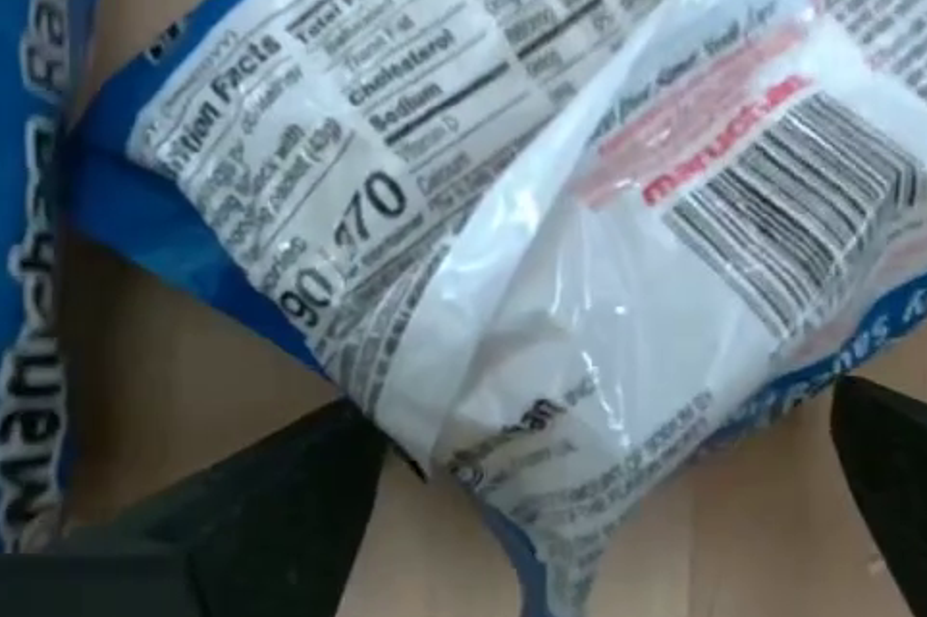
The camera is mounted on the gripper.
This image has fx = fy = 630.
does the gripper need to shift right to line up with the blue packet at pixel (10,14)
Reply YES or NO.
NO.
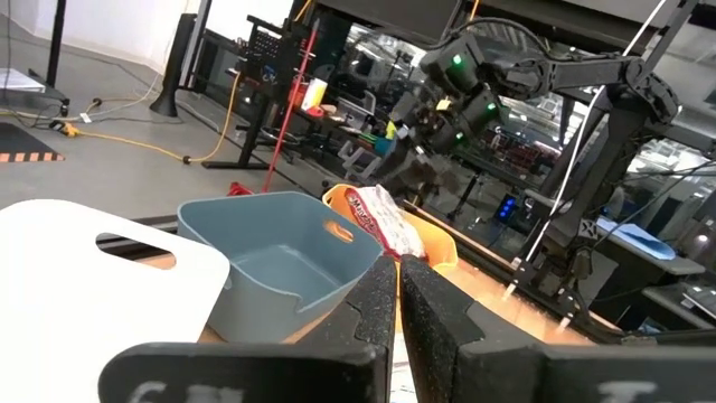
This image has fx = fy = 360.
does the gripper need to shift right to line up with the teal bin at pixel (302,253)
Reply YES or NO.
NO.
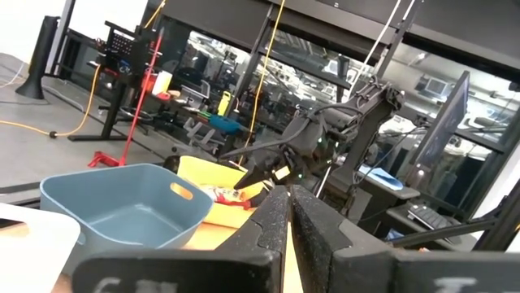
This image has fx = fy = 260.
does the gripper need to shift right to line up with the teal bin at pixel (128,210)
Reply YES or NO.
NO.
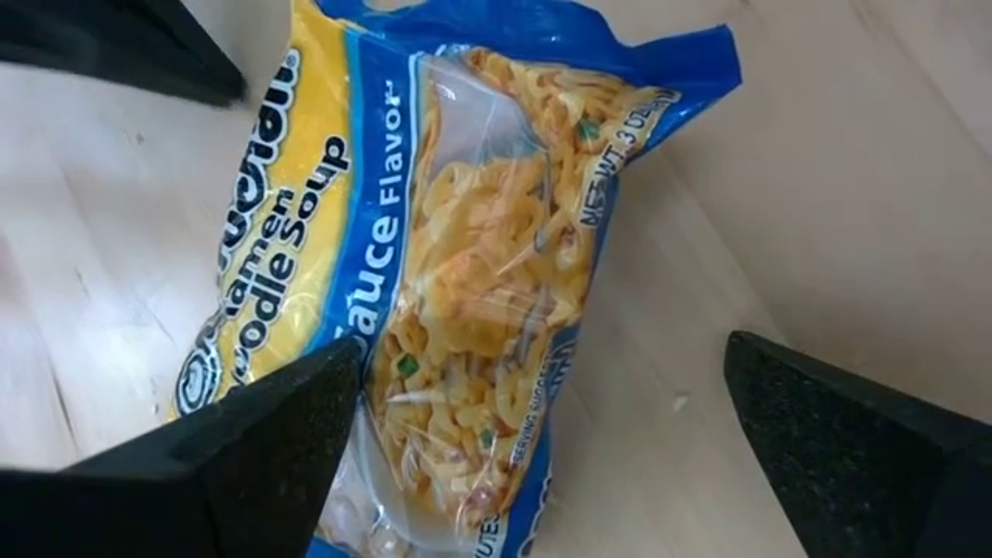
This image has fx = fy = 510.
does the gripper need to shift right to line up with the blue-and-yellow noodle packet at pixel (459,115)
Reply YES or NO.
NO.
